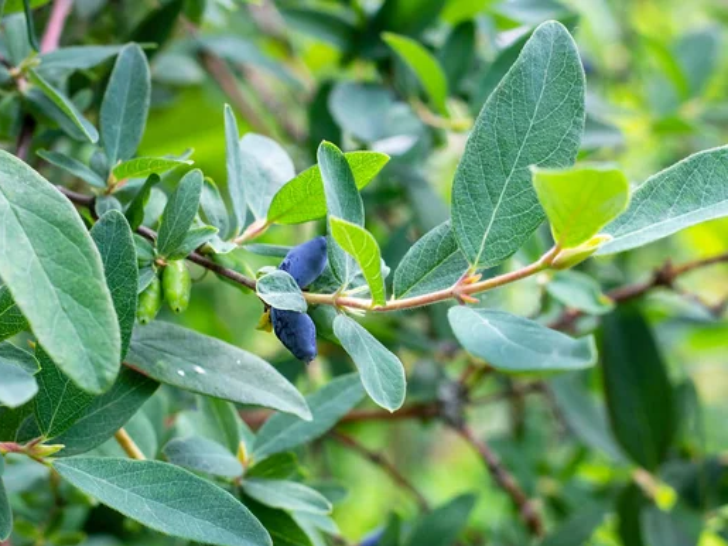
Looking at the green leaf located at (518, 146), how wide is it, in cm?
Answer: About 2.2 centimeters, judging by the image.
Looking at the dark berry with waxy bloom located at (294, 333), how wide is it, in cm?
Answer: About 0.8 centimeters, judging by the image.
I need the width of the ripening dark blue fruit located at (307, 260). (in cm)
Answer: Looks like 0.8 centimeters.
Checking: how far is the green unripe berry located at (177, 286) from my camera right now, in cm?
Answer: Approximately 29.8 centimeters.
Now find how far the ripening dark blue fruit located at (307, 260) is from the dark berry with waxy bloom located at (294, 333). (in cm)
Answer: Somewhere around 1.8 centimeters.
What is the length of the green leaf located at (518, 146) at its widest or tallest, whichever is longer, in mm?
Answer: I make the green leaf located at (518, 146) about 55 millimeters.
